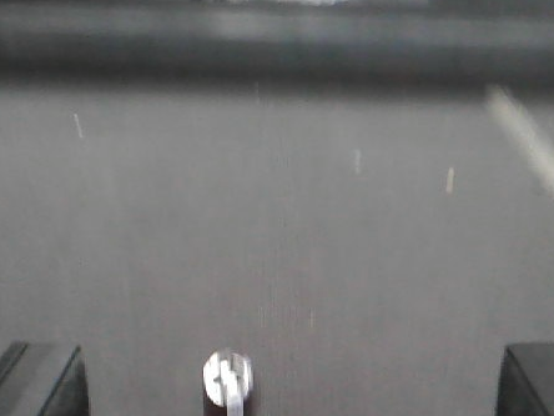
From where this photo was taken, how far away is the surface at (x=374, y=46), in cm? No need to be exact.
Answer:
76
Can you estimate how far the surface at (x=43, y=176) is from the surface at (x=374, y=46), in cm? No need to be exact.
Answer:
42
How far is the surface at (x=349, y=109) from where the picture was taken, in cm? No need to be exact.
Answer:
74
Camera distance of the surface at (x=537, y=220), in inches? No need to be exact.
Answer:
22
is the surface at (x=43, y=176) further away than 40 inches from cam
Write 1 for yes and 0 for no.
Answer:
0
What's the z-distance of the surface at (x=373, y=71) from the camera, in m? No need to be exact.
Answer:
0.75
